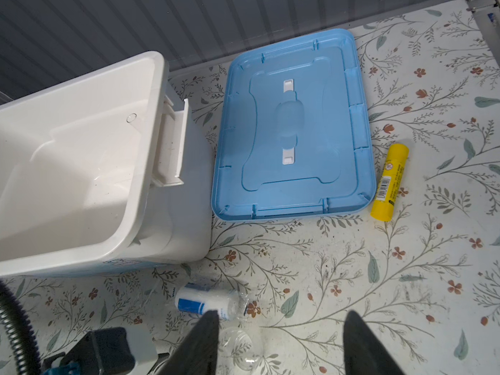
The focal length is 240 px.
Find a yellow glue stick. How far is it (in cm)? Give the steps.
Location: (398, 153)
Edges: (379, 220), (400, 143)
Size in pixels = √((400 - 379)² + (220 - 143)²) = 80 px
Real size ≈ 10.1 cm
Depth = focal length × real size / size in pixels = 240 × 10.1 / 80 = 30.3 cm
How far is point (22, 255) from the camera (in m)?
0.37
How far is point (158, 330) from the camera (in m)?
0.34
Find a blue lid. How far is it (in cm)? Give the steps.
Location: (294, 153)
Edges: (220, 133), (368, 118)
Size in pixels = √((368 - 220)² + (133 - 118)²) = 149 px
Real size ≈ 25.0 cm
Depth = focal length × real size / size in pixels = 240 × 25.0 / 149 = 40.3 cm
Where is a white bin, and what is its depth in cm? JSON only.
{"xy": [80, 171], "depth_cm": 47.0}
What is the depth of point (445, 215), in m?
0.30
